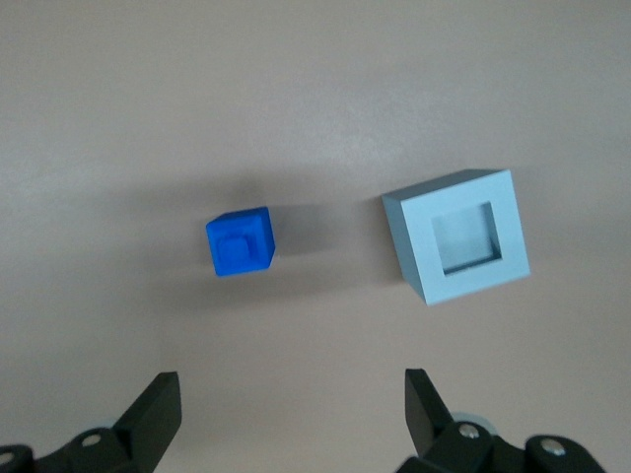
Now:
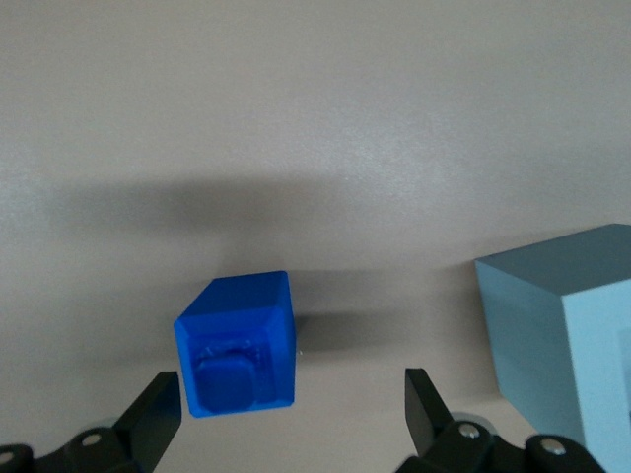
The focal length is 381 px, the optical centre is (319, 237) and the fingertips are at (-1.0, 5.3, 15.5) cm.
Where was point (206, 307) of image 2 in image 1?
[221, 219]
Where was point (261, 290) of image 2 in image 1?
[251, 211]
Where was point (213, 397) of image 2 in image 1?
[228, 260]
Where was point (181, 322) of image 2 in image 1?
[209, 226]
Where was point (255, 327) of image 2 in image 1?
[247, 225]
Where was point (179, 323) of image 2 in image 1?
[208, 226]
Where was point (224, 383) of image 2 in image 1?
[232, 253]
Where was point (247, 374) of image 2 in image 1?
[244, 248]
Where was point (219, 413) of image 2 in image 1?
[231, 272]
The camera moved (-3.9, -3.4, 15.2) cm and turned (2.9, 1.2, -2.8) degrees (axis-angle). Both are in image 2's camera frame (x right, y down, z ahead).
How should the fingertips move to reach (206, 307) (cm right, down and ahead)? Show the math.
Same point in image 1: (221, 219)
Lens distortion: small
Corrected for the turn = (221, 219) rotated by (-2.9, -1.2, 2.8) degrees = (213, 233)
Shift in y = 233 - 307 = -74 px
Pixels from centre = 233 - 237 = -4 px
Depth = (focal length * move down - pixels from centre * move ahead) / shift = (381 * (-3.4) - (-4) * 15.2) / (-74) = (-1295.4 - (-60.8)) / (-74) = -1234.6 / (-74) = 16.7 cm
Right of the camera = (x - centre x) * depth / focal length = (206 - 319) * 16.7 / 381 = -5.0 cm
Down from the camera = (y - centre y) * depth / focal length = (307 - 237) * 16.7 / 381 = 3.1 cm
From the fingertips = (right, down, depth) - fingertips = (-5.0, 3.1, 16.7) - (-1.0, 5.3, 15.5) = (-4.0, -2.2, 1.2) cm
Between the fingers? no
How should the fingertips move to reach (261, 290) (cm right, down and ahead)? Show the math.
Same point in image 1: (251, 211)
Lens distortion: small
Corrected for the turn = (251, 211) rotated by (-2.9, -1.2, 2.8) degrees = (244, 227)
Shift in y = 227 - 290 = -63 px
Pixels from centre = 227 - 237 = -10 px
Depth = (focal length * move down - pixels from centre * move ahead) / shift = (381 * (-3.4) - (-10) * 15.2) / (-63) = (-1295.4 - (-152)) / (-63) = -1143.4 / (-63) = 18.1 cm
Right of the camera = (x - centre x) * depth / focal length = (261 - 319) * 18.1 / 381 = -2.8 cm
Down from the camera = (y - centre y) * depth / focal length = (290 - 237) * 18.1 / 381 = 2.5 cm
From the fingertips = (right, down, depth) - fingertips = (-2.8, 2.5, 18.1) - (-1.0, 5.3, 15.5) = (-1.8, -2.8, 2.6) cm
Between the fingers? no
